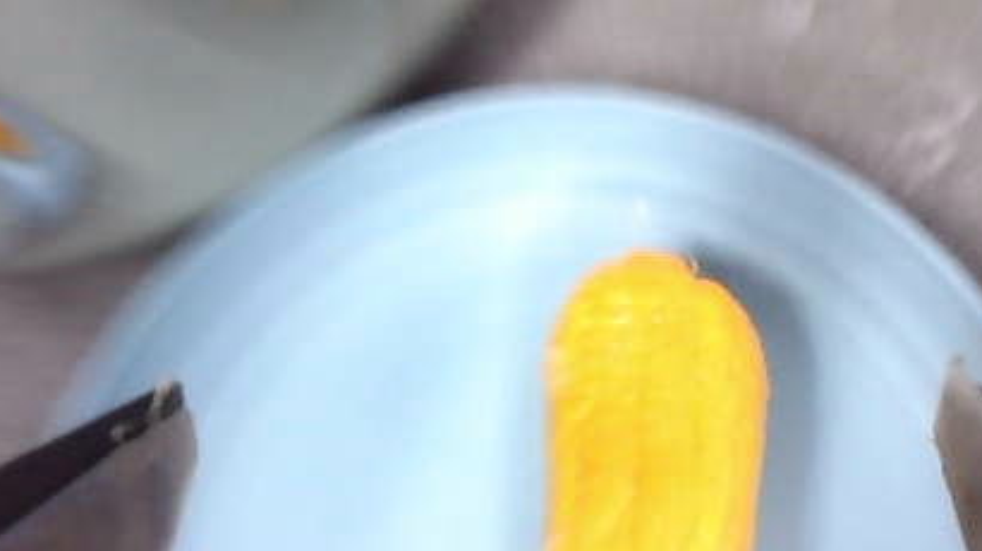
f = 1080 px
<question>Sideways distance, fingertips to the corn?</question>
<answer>Right by 14 mm</answer>
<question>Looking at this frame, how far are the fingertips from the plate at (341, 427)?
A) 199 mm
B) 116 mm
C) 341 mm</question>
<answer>B</answer>
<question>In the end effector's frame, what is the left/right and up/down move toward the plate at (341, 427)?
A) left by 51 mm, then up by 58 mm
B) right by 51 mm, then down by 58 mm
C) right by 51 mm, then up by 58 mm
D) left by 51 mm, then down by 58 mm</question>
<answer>D</answer>
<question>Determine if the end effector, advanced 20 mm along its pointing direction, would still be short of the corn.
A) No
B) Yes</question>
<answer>B</answer>
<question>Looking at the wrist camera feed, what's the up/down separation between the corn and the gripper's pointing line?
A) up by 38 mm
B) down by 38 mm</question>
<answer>B</answer>
